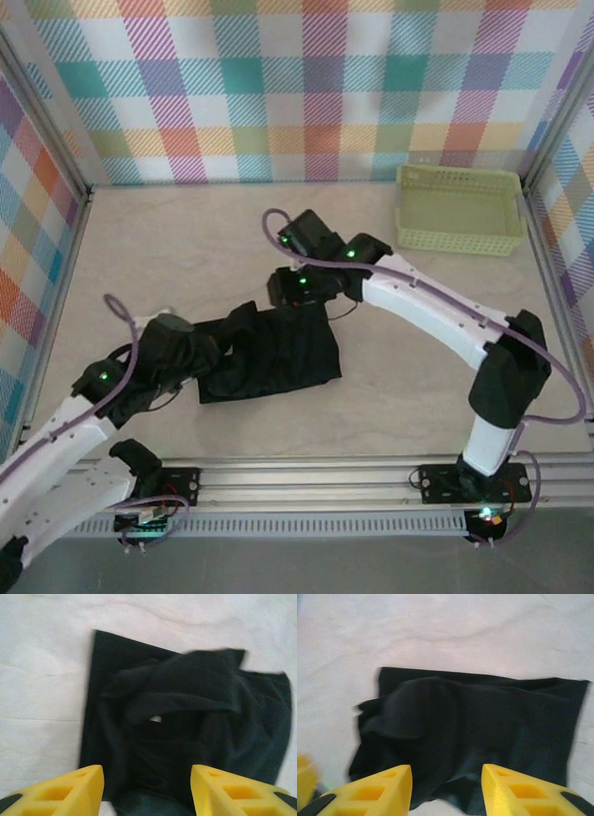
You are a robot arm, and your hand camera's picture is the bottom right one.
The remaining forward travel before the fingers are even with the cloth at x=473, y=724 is 13.2 cm.
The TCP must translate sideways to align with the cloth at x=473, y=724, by 3.6 cm right.
